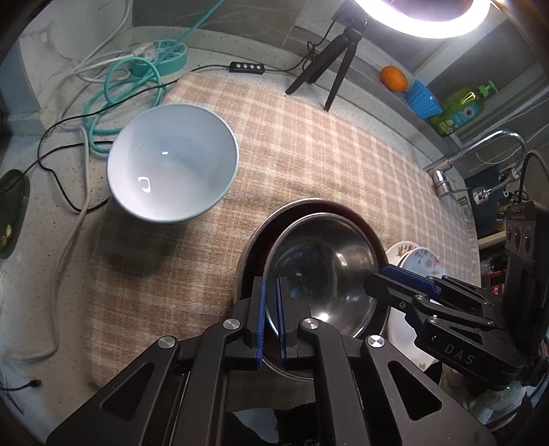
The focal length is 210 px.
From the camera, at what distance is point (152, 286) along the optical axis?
6.47 inches

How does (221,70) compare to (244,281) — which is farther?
(221,70)

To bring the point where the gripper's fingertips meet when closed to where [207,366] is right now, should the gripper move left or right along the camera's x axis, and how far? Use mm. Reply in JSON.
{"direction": "left", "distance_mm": 20}

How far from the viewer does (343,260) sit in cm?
17.7

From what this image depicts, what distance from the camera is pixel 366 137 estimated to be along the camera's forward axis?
13.50 inches

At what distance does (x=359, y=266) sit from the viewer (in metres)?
0.174

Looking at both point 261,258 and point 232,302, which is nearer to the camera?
point 261,258

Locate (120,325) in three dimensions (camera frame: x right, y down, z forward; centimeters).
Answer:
(-13.8, 8.9, 14.2)

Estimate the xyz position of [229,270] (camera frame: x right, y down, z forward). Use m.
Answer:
(-0.039, 0.040, 0.195)

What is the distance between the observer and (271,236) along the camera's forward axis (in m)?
0.141

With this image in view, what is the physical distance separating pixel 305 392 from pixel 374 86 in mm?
592

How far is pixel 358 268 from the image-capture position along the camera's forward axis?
174 millimetres

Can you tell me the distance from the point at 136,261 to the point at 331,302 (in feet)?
0.591

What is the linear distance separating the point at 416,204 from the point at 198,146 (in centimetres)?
39.4

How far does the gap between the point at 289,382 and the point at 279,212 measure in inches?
7.08

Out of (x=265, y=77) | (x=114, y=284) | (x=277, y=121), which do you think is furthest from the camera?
(x=265, y=77)

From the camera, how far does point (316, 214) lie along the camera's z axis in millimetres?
156

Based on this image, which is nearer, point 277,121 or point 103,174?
point 103,174

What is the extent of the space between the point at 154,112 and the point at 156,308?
0.176 m

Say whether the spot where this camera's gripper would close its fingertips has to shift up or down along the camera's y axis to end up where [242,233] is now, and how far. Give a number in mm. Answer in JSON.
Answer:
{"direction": "up", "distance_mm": 29}

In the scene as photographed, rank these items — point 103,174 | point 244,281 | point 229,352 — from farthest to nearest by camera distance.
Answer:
1. point 103,174
2. point 244,281
3. point 229,352

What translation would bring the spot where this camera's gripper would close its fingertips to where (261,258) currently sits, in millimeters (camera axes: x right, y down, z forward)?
(-6, -15, 5)

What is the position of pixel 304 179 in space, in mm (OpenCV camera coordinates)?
(40, -59, 251)

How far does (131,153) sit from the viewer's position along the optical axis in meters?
0.144

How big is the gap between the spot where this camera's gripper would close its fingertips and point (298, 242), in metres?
0.043

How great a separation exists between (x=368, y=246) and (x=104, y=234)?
246 mm

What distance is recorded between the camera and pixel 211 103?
0.239 metres
